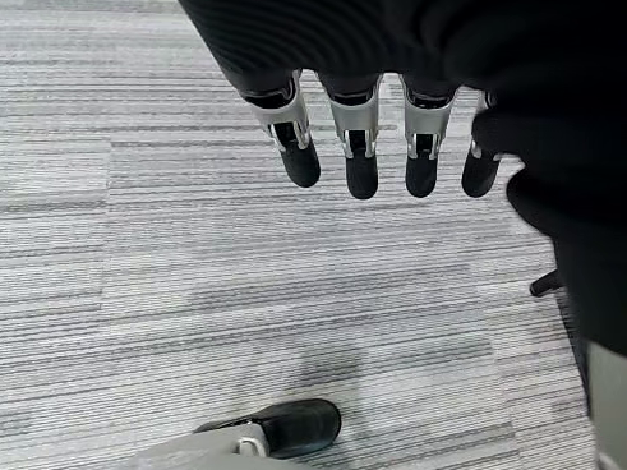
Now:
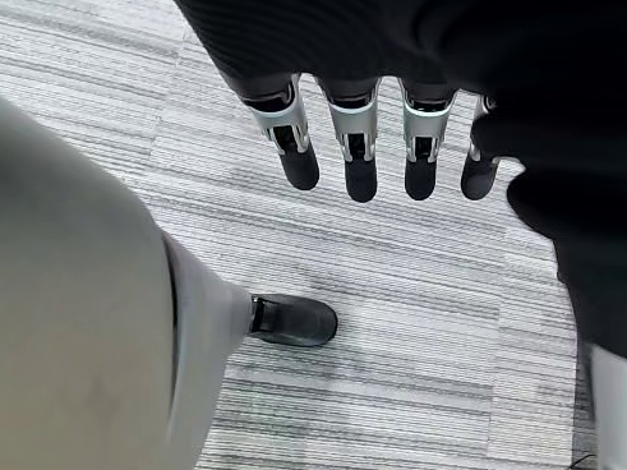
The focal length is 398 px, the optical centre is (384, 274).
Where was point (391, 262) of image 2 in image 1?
[374, 332]
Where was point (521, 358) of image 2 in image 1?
[527, 383]
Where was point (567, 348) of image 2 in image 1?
[565, 357]
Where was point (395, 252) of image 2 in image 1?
[374, 321]
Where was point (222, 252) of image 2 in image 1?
[201, 382]
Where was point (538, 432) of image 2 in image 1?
[569, 451]
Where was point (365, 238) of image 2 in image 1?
[342, 317]
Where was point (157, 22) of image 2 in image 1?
[76, 178]
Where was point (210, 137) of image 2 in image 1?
[159, 271]
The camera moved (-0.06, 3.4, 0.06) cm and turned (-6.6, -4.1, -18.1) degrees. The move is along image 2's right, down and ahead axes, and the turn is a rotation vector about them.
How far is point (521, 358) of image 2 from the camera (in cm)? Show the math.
In image 1: (527, 383)
Lens distortion: small
With the camera's turn undone = (527, 383) rotated by (6.6, 4.1, 18.1) degrees = (521, 381)
Shift in y = 381 − 358 = 23 px
Pixels from centre = 381 − 274 = 107 px
Depth = (focal length × move down − pixels from centre × move ahead) / shift = (398 × 3.4 − 107 × 0.06) / 23 = (1353.2 − 6.42) / 23 = 1346.78 / 23 = 58.6 cm
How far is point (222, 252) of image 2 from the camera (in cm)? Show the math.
In image 1: (201, 382)
Lens distortion: small
With the camera's turn undone = (201, 382) rotated by (6.6, 4.1, 18.1) degrees = (221, 278)
Shift in y = 278 − 252 = 26 px
Pixels from centre = 278 − 274 = 4 px
Depth = (focal length × move down − pixels from centre × move ahead) / shift = (398 × 3.4 − 4 × 0.06) / 26 = (1353.2 − 0.24) / 26 = 1352.96 / 26 = 52.0 cm
